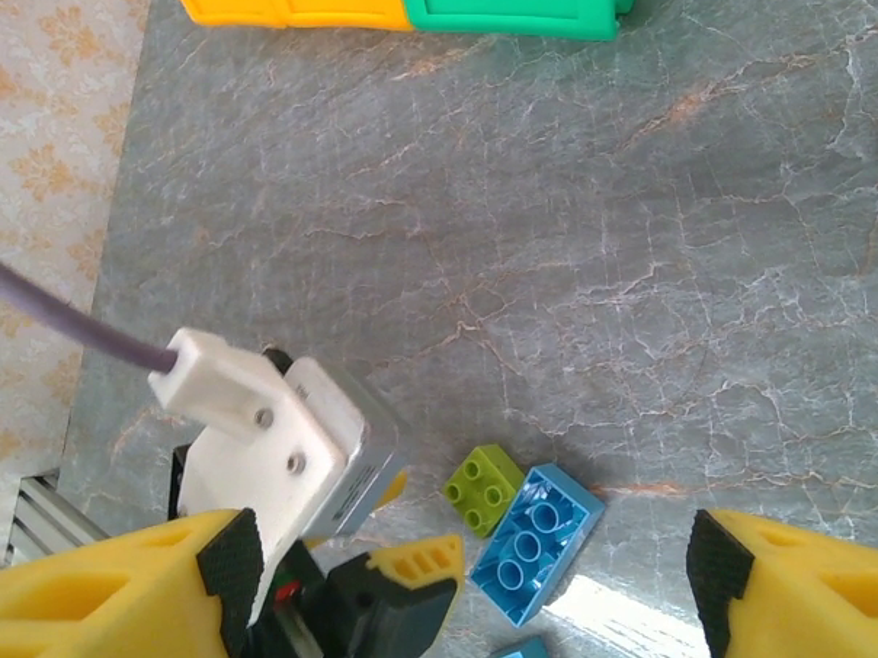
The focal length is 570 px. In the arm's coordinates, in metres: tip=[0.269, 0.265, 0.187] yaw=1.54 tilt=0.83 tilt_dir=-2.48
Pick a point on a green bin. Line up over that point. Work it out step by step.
Green bin: pixel (509, 5)
Where the gripper would land: (713, 459)
Offset right in the picture ≈ -0.067 m
Offset up in the picture ≈ 0.208 m
Picture right, in the arm's axes = (cos(yaw), sin(yaw)) = (cos(1.54), sin(1.54)) = (0.031, 1.000)
Picture up, in the arm's axes = (-sin(yaw), cos(yaw)) = (-1.000, 0.031)
Move = offset right × picture right + offset up × picture up = -0.067 × (0.031, 1.000) + 0.208 × (-1.000, 0.031) = (-0.210, -0.061) m
Goal = tip + move = (0.269, 0.265) + (-0.210, -0.061) = (0.059, 0.204) m
Length of the move = √((-0.210)² + (-0.061)²) = 0.219 m
Lined up to begin with (within 0.02 m)? 0.219 ≥ 0.02, so no
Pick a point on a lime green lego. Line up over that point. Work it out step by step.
Lime green lego: pixel (486, 488)
Where the gripper would land: (713, 459)
Offset right in the picture ≈ -0.099 m
Offset up in the picture ≈ -0.017 m
Picture right, in the arm's axes = (cos(yaw), sin(yaw)) = (cos(1.54), sin(1.54)) = (0.031, 1.000)
Picture up, in the arm's axes = (-sin(yaw), cos(yaw)) = (-1.000, 0.031)
Move = offset right × picture right + offset up × picture up = -0.099 × (0.031, 1.000) + (-0.017) × (-1.000, 0.031) = (0.014, -0.100) m
Goal = tip + move = (0.269, 0.265) + (0.014, -0.100) = (0.283, 0.165) m
Length of the move = √(0.014² + (-0.100)²) = 0.101 m
Lined up to begin with (within 0.02 m)? 0.101 ≥ 0.02, so no
